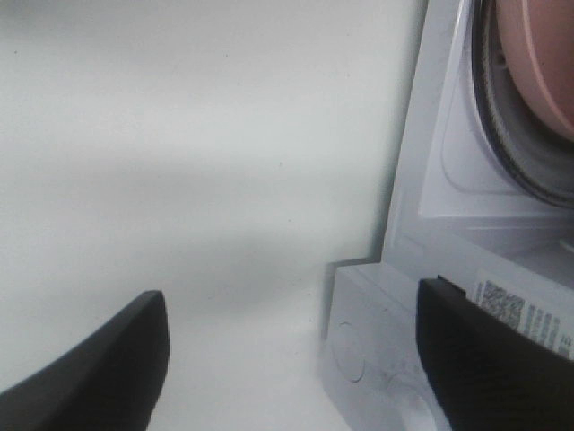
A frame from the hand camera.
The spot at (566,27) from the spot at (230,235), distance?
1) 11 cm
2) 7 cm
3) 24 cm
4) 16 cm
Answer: 3)
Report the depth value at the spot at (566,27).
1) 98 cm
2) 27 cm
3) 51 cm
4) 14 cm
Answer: 2)
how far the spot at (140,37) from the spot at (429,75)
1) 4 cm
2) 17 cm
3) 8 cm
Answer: 2)
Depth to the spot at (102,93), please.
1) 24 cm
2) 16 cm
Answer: 1)
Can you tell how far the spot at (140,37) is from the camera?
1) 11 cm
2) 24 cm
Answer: 2)
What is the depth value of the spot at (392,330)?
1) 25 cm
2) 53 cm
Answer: 1)
